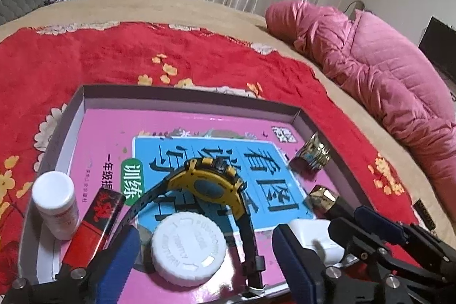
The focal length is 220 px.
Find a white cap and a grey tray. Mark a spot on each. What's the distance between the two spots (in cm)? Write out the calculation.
White cap: at (187, 252), depth ≈ 13.4 cm
Grey tray: at (173, 94), depth ≈ 25.5 cm
Difference across the image ≈ 14.3 cm
Depth difference = 25.5 − 13.4 = 12.1 cm
Straight-line distance = √(difference across the image² + depth difference²) = √(14.3² + 12.1²) = 18.7 cm
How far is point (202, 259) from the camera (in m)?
0.132
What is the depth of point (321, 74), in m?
0.680
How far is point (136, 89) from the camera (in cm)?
23.7
